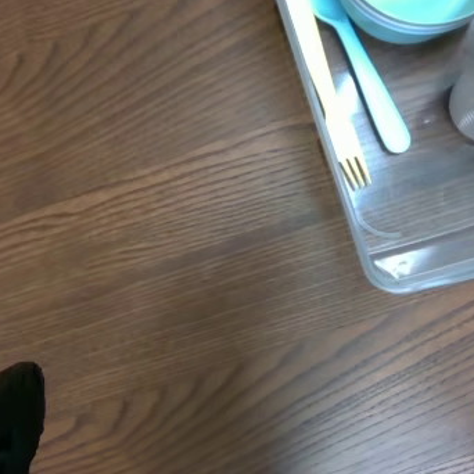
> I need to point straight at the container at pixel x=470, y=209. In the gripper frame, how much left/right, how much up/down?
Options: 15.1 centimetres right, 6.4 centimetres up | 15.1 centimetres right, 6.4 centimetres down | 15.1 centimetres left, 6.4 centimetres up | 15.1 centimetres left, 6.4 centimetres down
15.1 centimetres right, 6.4 centimetres down
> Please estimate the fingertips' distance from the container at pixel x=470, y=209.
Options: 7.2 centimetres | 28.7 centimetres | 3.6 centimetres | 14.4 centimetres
28.7 centimetres
